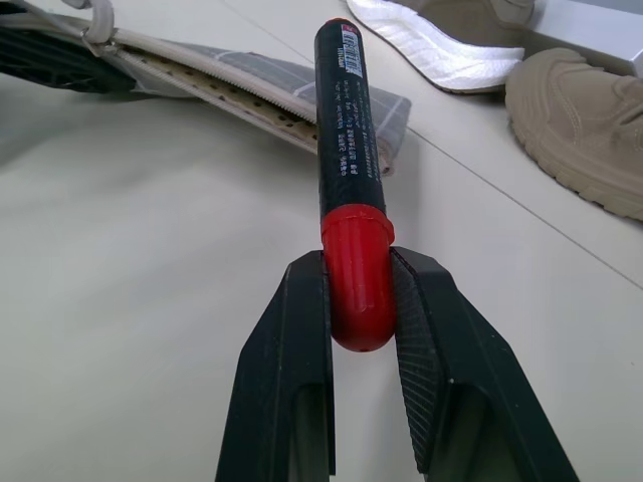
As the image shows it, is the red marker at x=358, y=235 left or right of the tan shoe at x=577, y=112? left
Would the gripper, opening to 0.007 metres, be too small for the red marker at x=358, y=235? yes
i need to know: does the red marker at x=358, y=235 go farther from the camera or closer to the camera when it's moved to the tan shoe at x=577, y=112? farther
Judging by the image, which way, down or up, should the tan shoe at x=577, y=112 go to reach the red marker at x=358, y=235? down
